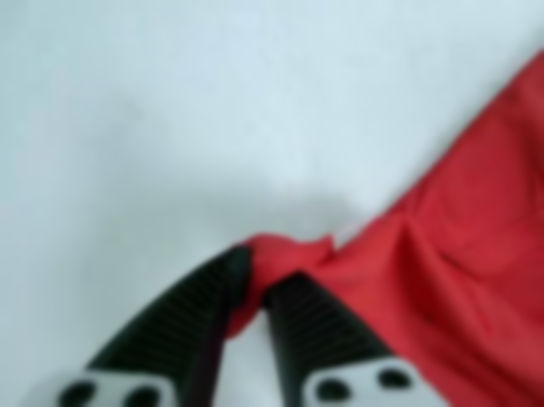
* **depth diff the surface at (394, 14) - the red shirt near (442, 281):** 3.7 centimeters
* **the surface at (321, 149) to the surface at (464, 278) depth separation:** 4.4 centimeters
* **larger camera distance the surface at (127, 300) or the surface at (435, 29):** The surface at (127, 300)
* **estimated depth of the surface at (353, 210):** 21.1 centimeters
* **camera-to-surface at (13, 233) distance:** 25.8 centimeters
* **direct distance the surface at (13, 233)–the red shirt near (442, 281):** 26.0 centimeters
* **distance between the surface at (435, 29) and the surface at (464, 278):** 12.4 centimeters
